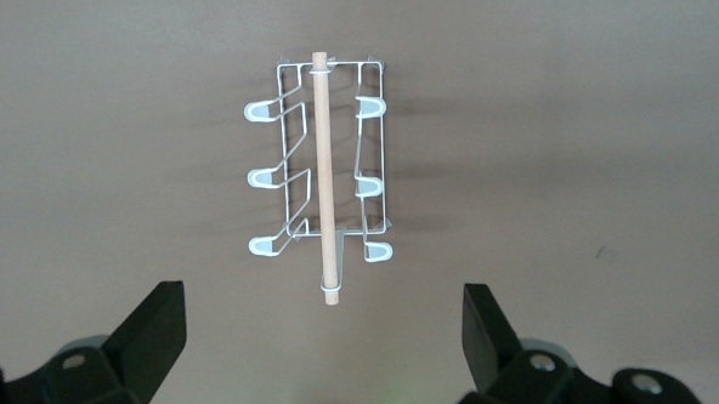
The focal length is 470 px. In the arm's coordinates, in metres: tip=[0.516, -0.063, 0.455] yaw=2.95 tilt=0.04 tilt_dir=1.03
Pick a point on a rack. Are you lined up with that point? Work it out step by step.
Rack: at (320, 182)
Spot straight below the gripper: (351, 136)
Offset right in the picture ≈ -0.027 m
Offset up in the picture ≈ -0.020 m
Picture right, in the arm's axes = (cos(yaw), sin(yaw)) = (cos(2.95), sin(2.95)) = (-0.982, 0.190)
Picture up, in the arm's axes = (-sin(yaw), cos(yaw)) = (-0.190, -0.982)
Move = offset right · picture right + offset up · picture up = -0.027 · (-0.982, 0.190) + (-0.020) · (-0.190, -0.982) = (0.030, 0.015) m
Goal = tip + move = (0.516, -0.063) + (0.030, 0.015) = (0.546, -0.048) m
Length of the move = √(0.030² + 0.015²) = 0.034 m
Lined up (within 0.02 m)? 0.034 ≥ 0.02, so no
